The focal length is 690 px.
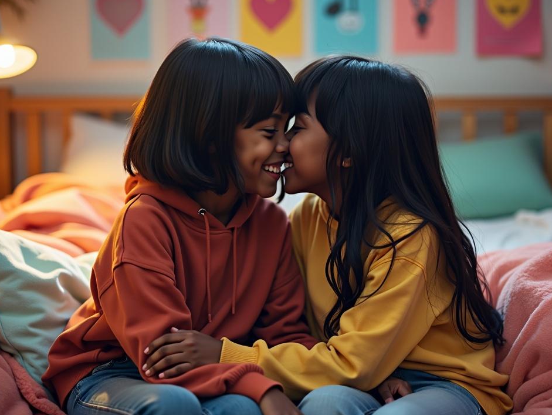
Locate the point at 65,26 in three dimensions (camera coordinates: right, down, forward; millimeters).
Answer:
(-786, -674, 2573)

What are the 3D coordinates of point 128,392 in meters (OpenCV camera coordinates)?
(-0.21, 0.27, 1.00)

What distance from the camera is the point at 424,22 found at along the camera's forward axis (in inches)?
99.9

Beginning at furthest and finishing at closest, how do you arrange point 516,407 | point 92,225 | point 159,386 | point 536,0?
point 536,0 > point 92,225 > point 516,407 > point 159,386

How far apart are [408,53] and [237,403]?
187 centimetres

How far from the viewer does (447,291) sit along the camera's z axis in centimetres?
118

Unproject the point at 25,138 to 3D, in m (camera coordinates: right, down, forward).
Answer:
(-0.96, -0.26, 2.65)

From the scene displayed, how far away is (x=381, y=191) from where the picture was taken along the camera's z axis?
123 centimetres

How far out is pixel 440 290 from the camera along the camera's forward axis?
3.84 ft

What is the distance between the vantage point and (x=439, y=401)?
104 cm

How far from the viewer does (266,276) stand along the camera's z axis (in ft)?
4.10

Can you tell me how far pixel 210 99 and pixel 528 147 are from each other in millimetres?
1600

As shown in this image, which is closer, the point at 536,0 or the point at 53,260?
the point at 53,260

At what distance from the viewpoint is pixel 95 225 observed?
1.71 m

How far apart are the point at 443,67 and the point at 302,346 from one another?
1.74 meters

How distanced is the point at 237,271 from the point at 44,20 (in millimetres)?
1747

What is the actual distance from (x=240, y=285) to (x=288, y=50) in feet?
4.99

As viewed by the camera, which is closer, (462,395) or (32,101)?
(462,395)

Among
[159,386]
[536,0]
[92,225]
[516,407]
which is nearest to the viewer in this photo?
[159,386]

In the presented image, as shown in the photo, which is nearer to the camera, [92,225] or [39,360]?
[39,360]

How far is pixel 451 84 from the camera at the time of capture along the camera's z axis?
258 cm

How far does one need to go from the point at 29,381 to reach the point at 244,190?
479mm

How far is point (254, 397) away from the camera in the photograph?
1.00 m
